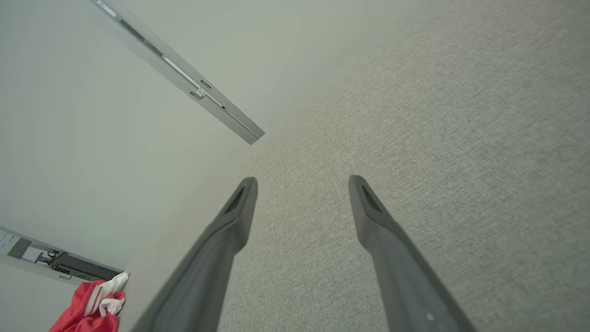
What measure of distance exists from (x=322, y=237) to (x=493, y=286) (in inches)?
4.67

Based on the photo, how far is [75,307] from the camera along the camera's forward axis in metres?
0.408

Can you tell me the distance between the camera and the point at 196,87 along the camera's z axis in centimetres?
69.5

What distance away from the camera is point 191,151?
816mm

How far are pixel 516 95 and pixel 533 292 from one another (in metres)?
0.138

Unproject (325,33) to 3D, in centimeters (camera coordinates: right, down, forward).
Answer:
(9.3, -38.4, 66.1)

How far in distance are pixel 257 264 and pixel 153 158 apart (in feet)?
2.468

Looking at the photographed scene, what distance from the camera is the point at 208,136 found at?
0.794 meters

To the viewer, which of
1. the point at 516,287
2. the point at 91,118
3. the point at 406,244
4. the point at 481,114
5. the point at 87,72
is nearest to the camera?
the point at 406,244

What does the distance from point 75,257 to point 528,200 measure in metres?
1.522

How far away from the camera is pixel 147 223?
3.218 feet

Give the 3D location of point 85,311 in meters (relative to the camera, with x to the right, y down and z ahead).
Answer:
(-0.391, 0.276, 0.404)

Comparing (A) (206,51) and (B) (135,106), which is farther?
(B) (135,106)

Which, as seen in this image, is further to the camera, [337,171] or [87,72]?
[87,72]

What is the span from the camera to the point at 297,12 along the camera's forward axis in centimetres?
62.2

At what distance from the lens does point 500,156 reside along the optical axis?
0.149 meters

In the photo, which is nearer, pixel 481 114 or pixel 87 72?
pixel 481 114

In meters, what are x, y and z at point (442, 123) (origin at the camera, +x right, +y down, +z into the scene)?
(0.127, -0.035, 0.192)

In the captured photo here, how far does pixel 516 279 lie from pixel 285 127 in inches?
13.43

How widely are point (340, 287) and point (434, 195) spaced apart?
0.320 ft

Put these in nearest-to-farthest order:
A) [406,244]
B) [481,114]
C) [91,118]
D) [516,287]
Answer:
[406,244] → [516,287] → [481,114] → [91,118]

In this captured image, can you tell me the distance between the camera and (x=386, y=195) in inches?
7.36

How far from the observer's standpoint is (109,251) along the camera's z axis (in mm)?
1036
